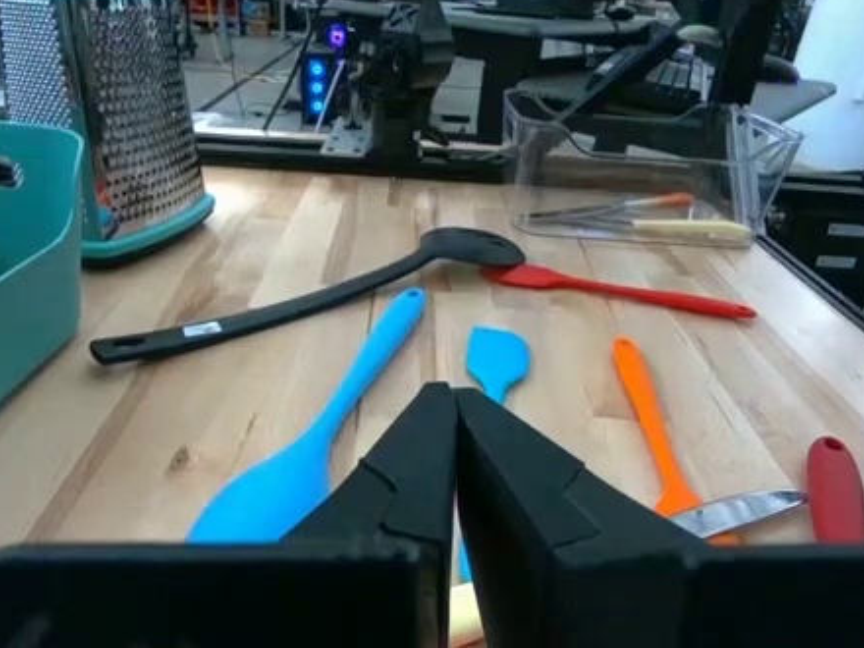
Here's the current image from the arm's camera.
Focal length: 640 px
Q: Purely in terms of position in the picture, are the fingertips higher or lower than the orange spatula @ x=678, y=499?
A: higher
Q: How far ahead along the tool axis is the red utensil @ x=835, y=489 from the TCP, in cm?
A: roughly 15.3 centimetres
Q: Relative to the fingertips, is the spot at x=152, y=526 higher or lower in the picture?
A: lower
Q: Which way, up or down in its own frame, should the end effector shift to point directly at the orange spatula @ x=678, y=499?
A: down
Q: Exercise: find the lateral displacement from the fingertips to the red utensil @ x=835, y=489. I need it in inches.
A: right 7.8 inches
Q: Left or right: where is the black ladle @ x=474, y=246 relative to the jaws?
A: right
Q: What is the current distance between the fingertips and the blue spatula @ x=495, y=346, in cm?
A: roughly 30.8 centimetres
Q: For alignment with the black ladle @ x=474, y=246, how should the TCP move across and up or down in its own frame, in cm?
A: right 5.2 centimetres; down 7.8 centimetres
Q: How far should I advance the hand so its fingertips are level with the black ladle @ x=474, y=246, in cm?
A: roughly 39.8 centimetres
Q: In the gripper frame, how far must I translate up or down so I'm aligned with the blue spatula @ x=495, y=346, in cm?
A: down 11.3 centimetres
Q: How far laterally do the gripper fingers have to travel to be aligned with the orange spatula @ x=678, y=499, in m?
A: right 0.122 metres
